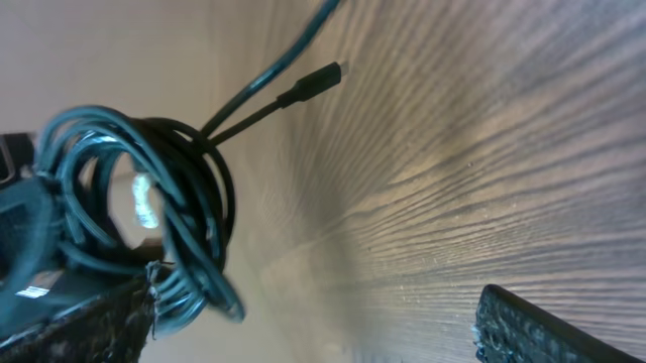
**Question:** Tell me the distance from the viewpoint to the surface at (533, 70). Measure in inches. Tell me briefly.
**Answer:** The z-distance from the camera to the surface at (533, 70) is 5.5 in.

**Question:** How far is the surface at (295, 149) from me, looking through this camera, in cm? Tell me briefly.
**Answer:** The range from the camera to the surface at (295, 149) is 39.5 cm.

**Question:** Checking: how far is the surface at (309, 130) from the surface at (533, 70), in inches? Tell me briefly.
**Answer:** From the surface at (309, 130) to the surface at (533, 70) it is 9.0 in.

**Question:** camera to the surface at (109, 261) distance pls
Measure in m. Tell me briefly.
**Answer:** The surface at (109, 261) appears at a camera distance of 0.164 m.

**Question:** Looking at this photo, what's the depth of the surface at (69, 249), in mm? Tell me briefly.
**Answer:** Looking through the camera, the surface at (69, 249) is about 153 mm away.

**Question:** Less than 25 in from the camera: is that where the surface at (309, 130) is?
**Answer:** Yes

